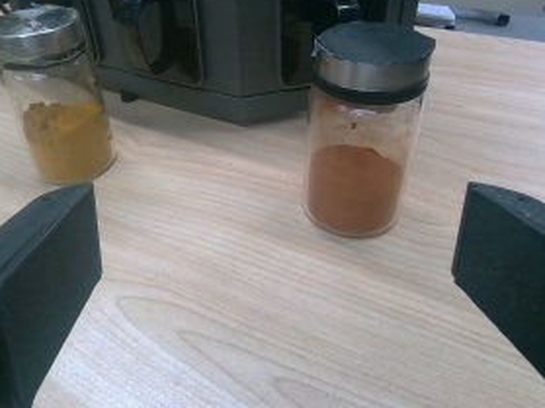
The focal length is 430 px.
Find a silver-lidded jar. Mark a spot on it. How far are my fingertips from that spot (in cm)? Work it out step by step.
Where the fingertips would meet: at (273, 199), depth ≈ 11.2 cm
Silver-lidded jar: at (370, 81), depth ≈ 20.7 cm
Ahead = object depth − fingertip depth = 20.7 − 11.2 = 9.5 cm
Right of the fingertips ≈ 5.5 cm
Down from the fingertips ≈ -5.2 cm
Total distance = √(ahead² + right² + down²) = √(9.5² + 5.5² + (-5.2)²) = 12.1 cm
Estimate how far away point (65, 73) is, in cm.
28.0
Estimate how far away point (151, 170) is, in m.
0.33
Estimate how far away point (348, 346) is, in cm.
20.9
